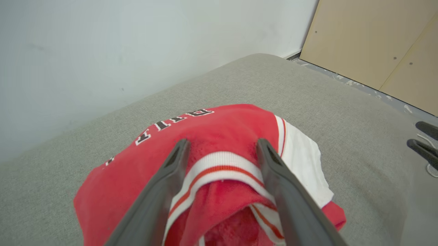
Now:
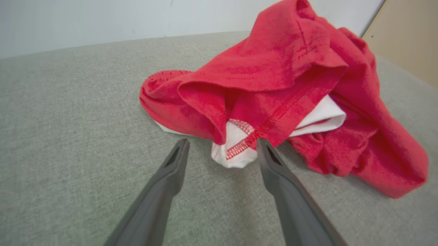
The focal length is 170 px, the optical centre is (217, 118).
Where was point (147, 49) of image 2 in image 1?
[110, 144]
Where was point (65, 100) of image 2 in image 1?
[49, 233]
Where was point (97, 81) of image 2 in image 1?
[71, 203]
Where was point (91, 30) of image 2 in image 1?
[52, 104]
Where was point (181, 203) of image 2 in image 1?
out of view
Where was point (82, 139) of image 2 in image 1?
out of view
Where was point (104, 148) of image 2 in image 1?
out of view
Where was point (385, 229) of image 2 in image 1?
out of view
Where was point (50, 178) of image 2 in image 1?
out of view
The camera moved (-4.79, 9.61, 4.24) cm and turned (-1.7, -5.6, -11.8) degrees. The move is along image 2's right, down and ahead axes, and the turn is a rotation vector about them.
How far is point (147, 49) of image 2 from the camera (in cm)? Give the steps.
Match in image 1: (110, 144)
Lens distortion: small
Without the rotation = (110, 144) rotated by (1.7, 5.6, 11.8) degrees = (130, 118)
Shift in y = 118 - 49 = 69 px
Pixels from centre = 118 - 118 = 0 px
Depth = (focal length * move down - pixels from centre * move ahead) / shift = (170 * 9.61 - 0 * 4.24) / 69 = (1633.7 - 0) / 69 = 1633.7 / 69 = 23.7 cm
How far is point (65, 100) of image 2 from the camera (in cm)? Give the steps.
Match in image 1: (49, 233)
Lens distortion: too large to triangulate
Estimated depth ≈ 14.6 cm
